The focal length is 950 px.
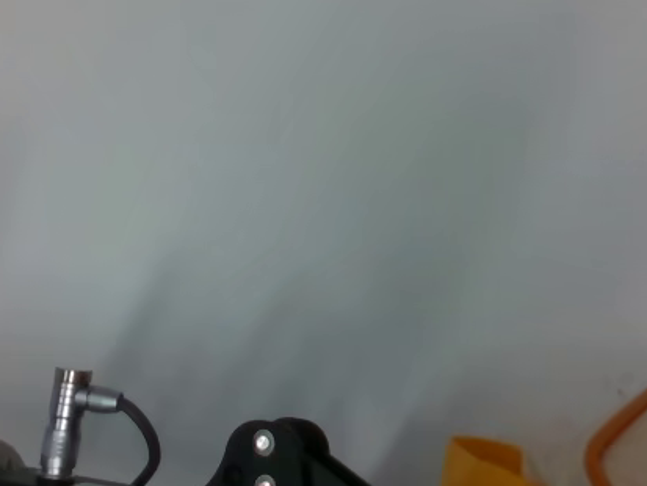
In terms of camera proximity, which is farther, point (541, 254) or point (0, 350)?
point (0, 350)

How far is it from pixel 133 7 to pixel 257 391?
0.574ft

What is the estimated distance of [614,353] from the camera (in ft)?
0.973

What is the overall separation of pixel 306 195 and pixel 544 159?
0.086 m

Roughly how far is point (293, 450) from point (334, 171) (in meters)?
0.111

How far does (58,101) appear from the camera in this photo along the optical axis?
413 mm

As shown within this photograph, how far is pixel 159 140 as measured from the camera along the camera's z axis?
15.04 inches

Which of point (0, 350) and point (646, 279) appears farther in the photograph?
point (0, 350)

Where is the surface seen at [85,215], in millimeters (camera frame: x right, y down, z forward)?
(-98, -11, 393)

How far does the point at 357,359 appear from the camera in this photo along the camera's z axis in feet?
1.070

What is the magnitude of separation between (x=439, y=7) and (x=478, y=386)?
0.439ft

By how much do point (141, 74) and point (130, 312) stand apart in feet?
0.326

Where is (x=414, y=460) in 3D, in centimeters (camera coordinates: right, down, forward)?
(3.0, 7.2, 31.8)

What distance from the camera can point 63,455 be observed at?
1.014ft

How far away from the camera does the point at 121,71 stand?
39.9 cm

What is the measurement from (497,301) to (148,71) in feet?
0.578

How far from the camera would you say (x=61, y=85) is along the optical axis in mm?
413

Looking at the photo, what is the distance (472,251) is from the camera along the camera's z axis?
12.61 inches

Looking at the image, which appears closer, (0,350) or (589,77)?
(589,77)

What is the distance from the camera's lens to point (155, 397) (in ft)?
1.178

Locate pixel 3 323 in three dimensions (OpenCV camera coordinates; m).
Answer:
(-0.134, 0.034, 0.403)
